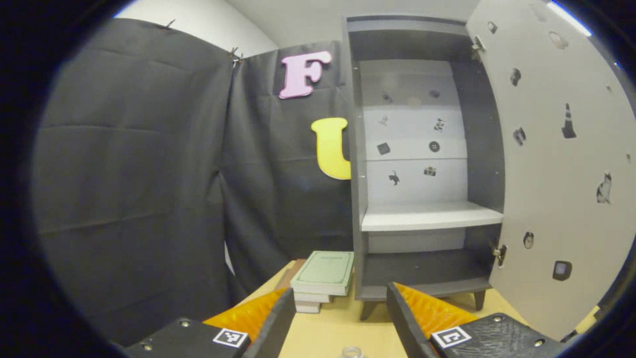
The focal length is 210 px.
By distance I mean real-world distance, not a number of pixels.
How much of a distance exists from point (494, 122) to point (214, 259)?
1299 mm

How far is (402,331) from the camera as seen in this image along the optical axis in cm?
8.6

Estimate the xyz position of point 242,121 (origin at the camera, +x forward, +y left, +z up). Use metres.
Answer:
(1.092, 0.430, 0.366)

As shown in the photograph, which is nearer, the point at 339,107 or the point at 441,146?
the point at 441,146

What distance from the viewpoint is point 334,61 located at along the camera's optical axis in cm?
100.4

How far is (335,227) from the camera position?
939 mm

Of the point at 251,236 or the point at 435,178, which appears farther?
the point at 251,236

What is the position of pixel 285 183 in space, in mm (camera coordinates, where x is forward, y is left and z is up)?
(1003, 158, -26)

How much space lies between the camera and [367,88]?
2.375 ft

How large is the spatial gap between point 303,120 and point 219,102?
570 millimetres

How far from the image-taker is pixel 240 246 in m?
1.048

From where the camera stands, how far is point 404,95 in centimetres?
68.5

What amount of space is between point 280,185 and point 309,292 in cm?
59.1

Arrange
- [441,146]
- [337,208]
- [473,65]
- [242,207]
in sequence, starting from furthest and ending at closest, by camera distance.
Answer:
[242,207], [337,208], [441,146], [473,65]

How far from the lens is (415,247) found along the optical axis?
0.658m

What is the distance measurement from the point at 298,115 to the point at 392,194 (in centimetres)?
64.2

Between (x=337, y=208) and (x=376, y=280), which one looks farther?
(x=337, y=208)

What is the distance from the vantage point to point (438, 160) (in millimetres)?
656

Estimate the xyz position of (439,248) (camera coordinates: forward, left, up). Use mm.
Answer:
(632, -440, -292)

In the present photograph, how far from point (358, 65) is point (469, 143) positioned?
1.787 feet

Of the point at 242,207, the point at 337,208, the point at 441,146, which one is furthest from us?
the point at 242,207

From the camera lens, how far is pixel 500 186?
386 mm

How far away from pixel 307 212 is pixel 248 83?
94.6 centimetres
